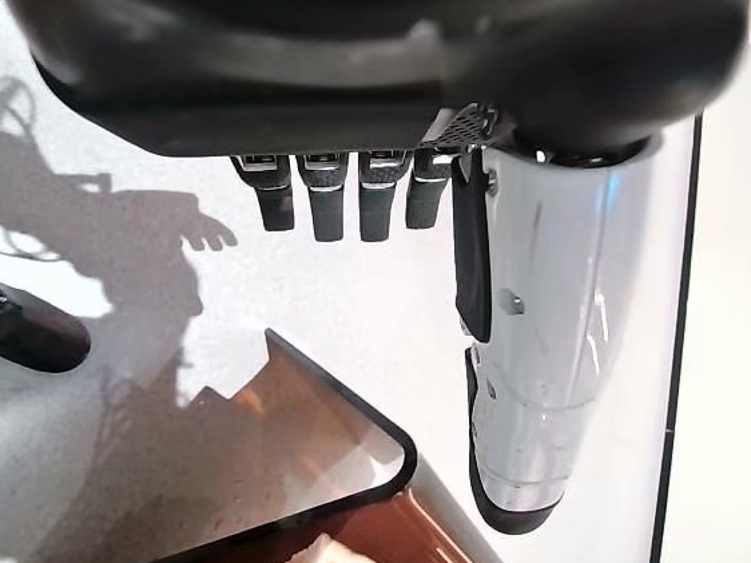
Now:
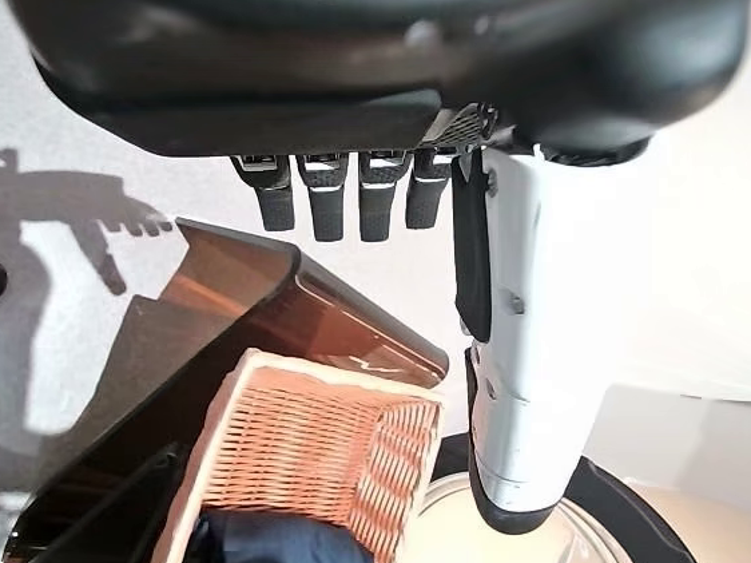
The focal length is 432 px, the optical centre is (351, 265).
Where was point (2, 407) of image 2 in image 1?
[21, 490]
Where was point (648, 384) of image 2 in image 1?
out of view
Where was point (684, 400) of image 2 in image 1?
out of view
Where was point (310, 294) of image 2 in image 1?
[419, 502]
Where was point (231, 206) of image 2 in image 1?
[322, 328]
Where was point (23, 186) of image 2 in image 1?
[141, 263]
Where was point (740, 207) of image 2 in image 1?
out of view
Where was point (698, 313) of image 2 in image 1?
out of view
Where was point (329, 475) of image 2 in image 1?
out of view
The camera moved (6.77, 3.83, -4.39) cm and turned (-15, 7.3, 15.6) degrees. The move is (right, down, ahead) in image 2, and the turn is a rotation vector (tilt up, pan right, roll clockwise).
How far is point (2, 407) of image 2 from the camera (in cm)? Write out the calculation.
In image 1: (21, 490)
Lens distortion: small
Corrected for the turn = (21, 490) rotated by (15, -7.3, -15.6) degrees = (33, 458)
Disparity in y = 458 - 407 = 51 px
Pixels from centre = 458 - 265 = 193 px
Depth = (focal length * move down - pixels from centre * move ahead) / disparity = (432 * 3.83 - 193 * (-4.39)) / 51 = (1654.56 - (-847.27)) / 51 = 2501.83 / 51 = 49.1 cm
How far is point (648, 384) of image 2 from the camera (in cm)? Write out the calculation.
In image 1: out of view, so can't triangulate
Depth ~ 143.6 cm
